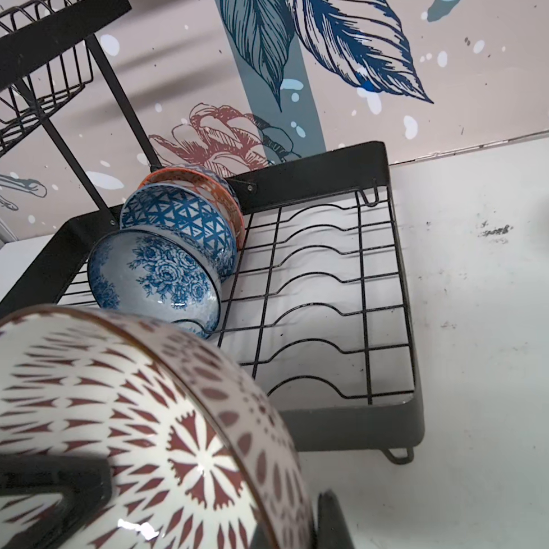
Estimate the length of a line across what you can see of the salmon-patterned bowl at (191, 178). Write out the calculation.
Real size: about 9.2 cm
Opposite edges: (159, 170), (243, 221)
Apparent size = sqrt((243 - 159)^2 + (221 - 170)^2) = 98 px
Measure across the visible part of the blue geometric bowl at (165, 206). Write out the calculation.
Real size: about 10.9 cm
Opposite edges: (131, 196), (237, 252)
Apparent size = sqrt((237 - 131)^2 + (252 - 196)^2) = 120 px
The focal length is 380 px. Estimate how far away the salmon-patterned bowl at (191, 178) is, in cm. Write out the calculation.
Distance = focal length * real size / apparent size = 380 * 9.2 / 98 = 35.7 cm
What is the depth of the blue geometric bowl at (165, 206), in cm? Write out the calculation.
Distance = focal length * real size / apparent size = 380 * 10.9 / 120 = 34.5 cm
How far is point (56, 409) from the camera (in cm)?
12.1
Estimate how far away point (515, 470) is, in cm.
22.6
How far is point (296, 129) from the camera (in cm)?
51.6
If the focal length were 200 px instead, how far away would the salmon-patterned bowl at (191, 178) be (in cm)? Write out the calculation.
Distance = focal length * real size / apparent size = 200 * 9.2 / 98 = 18.8 cm
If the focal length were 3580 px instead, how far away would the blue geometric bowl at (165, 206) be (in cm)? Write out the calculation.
Distance = focal length * real size / apparent size = 3580 * 10.9 / 120 = 325.2 cm
